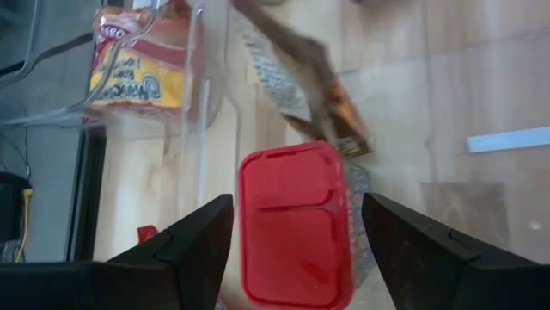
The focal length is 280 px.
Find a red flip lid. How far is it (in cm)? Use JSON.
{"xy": [294, 226], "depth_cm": 10.6}
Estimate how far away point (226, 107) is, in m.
0.248
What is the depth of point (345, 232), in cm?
10.0
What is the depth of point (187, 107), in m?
0.231
